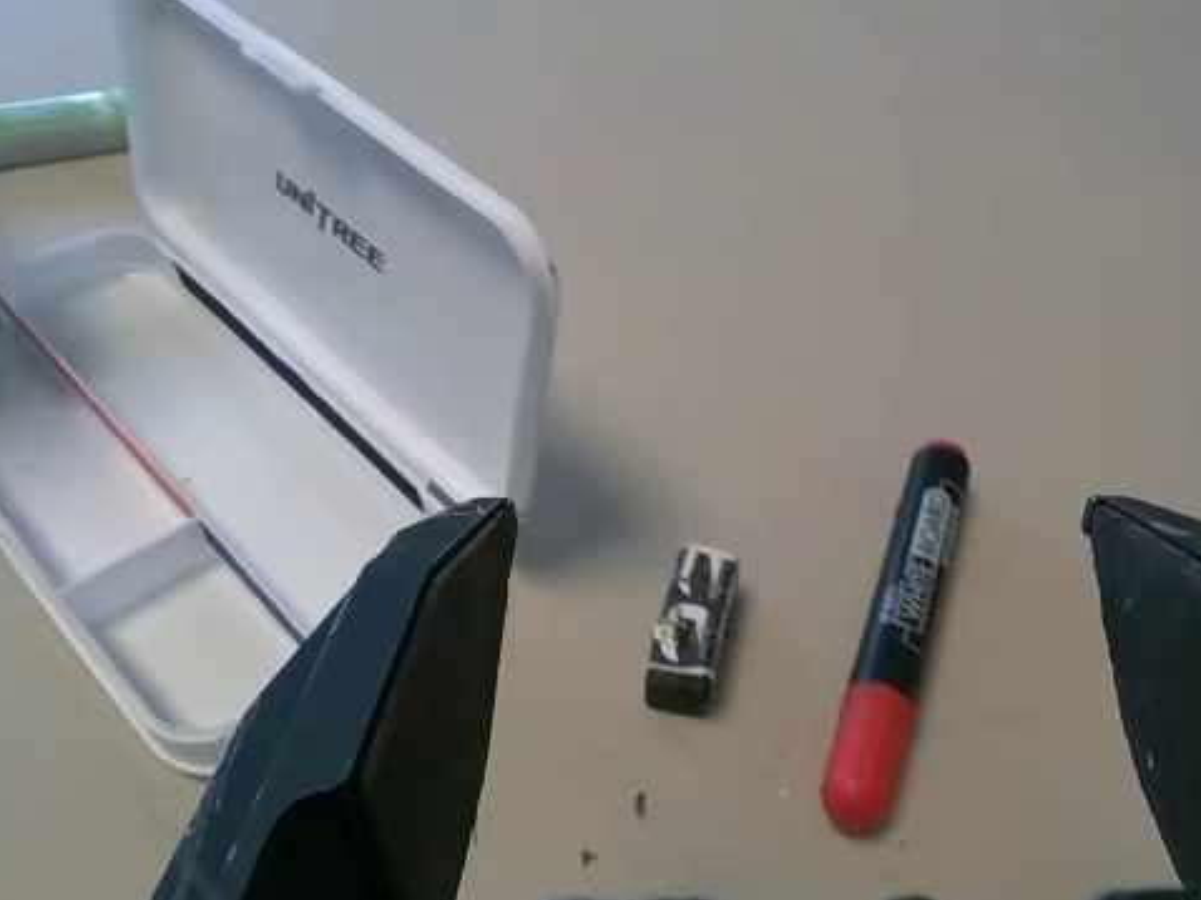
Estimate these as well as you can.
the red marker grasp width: 0.6 inches
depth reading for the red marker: 9.3 inches
